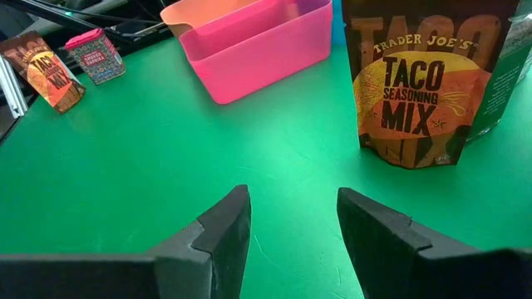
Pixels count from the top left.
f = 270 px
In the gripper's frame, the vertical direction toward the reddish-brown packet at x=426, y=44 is up.
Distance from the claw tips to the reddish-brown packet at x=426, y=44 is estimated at 11.0 centimetres.
